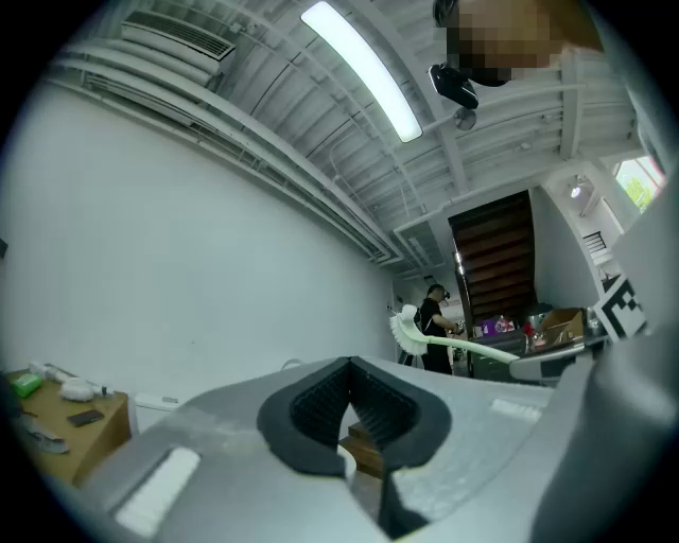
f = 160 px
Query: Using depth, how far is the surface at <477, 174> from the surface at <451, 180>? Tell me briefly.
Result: Estimated: 344 mm.
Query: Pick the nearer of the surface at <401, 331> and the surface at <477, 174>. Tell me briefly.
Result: The surface at <401, 331>, by the look of it.
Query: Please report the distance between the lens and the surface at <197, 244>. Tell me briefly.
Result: Maybe 862 mm.
